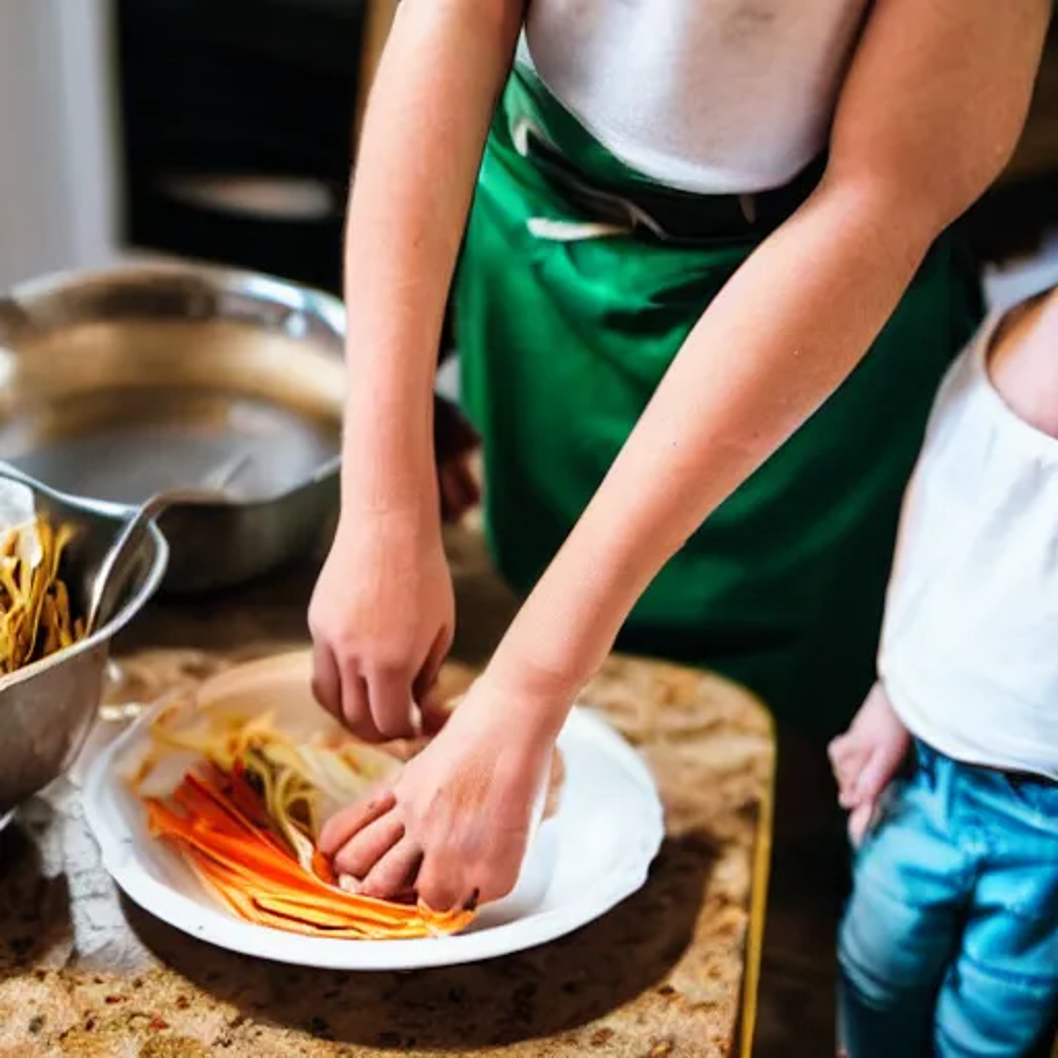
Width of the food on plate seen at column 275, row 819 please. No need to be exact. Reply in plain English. The food on plate seen at column 275, row 819: about 0.10 m.
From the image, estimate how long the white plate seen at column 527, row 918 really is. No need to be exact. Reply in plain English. Around 0.27 m long.
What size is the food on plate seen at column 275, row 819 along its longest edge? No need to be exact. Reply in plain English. Around 0.17 m, longest side.
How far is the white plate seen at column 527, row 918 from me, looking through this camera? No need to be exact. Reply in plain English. Somewhere near 1.12 m.
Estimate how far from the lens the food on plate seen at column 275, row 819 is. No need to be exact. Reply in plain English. Maybe 1.20 m.
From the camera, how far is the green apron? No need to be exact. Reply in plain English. 1.34 m or so.
